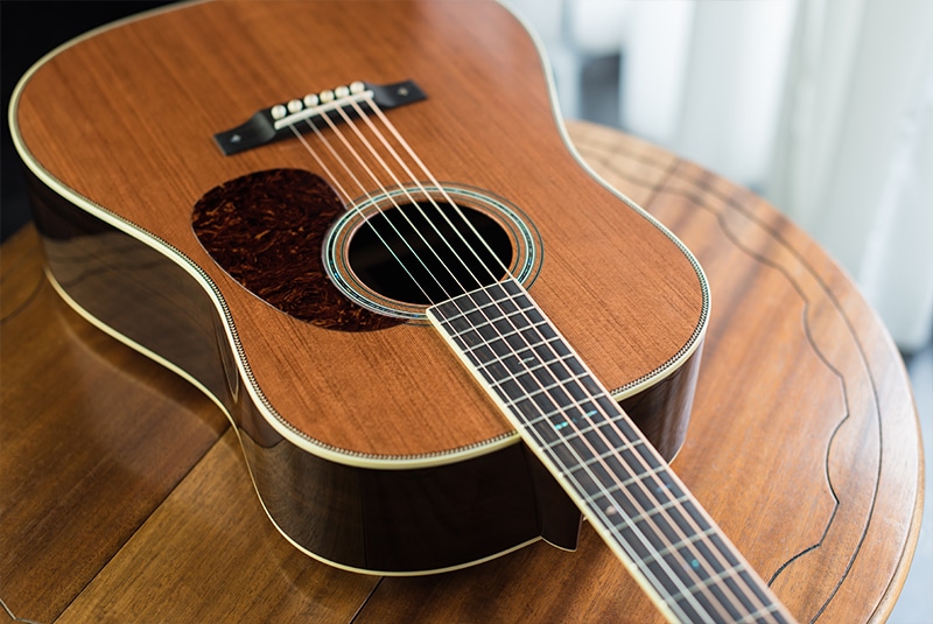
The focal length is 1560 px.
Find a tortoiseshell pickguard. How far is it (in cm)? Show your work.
Position in the image: (280, 244)
Edge pixels: (224, 183), (362, 330)
Size in the image = sqrt((362 - 224)^2 + (330 - 183)^2) = 202 px
Physical size: about 13.0 cm
Depth = focal length * physical size / size in the image = 1560 * 13.0 / 202 = 100.4 cm
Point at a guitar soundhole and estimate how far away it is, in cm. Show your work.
Position in the image: (428, 246)
Edge pixels: (325, 260), (538, 235)
Size in the image = sqrt((538 - 325)^2 + (260 - 235)^2) = 214 px
Physical size: about 13.9 cm
Depth = focal length * physical size / size in the image = 1560 * 13.9 / 214 = 101.3 cm
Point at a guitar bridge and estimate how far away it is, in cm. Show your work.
Position in the image: (314, 111)
Edge pixels: (216, 141), (416, 85)
Size in the image = sqrt((416 - 216)^2 + (141 - 85)^2) = 208 px
Physical size: about 14.7 cm
Depth = focal length * physical size / size in the image = 1560 * 14.7 / 208 = 110.2 cm
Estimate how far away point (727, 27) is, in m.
1.350
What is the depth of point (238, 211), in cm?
102.6
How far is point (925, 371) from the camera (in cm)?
139.5
